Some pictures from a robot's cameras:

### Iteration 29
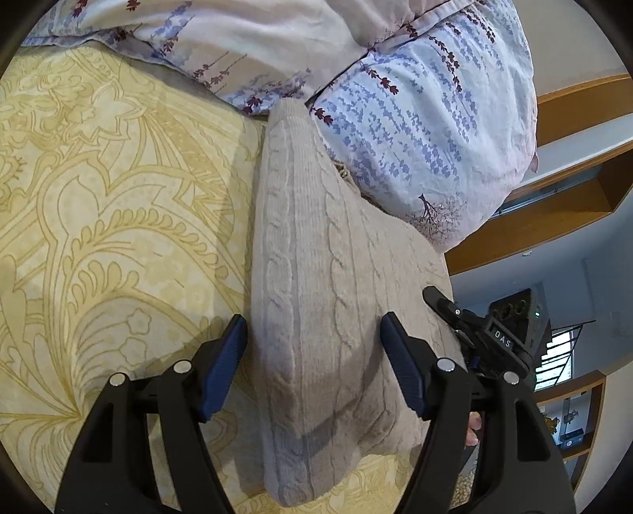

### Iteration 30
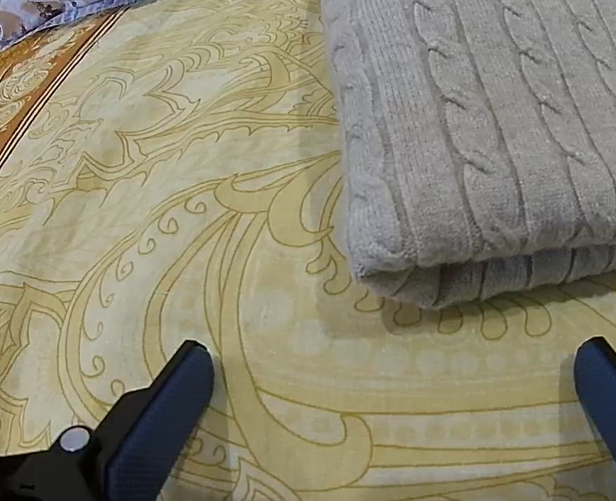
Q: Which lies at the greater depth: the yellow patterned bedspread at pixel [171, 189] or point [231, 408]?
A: the yellow patterned bedspread at pixel [171, 189]
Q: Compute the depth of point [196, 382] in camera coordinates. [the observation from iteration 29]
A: 0.068 metres
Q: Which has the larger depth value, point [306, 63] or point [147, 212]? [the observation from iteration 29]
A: point [306, 63]
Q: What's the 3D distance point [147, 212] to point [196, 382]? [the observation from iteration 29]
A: 0.081 metres
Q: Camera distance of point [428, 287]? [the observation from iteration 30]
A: 0.112 metres
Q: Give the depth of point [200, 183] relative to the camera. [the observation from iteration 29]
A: 0.124 metres
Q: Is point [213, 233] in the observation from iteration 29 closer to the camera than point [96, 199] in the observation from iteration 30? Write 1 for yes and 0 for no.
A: 1
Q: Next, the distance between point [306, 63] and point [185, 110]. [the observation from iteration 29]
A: 0.097 metres
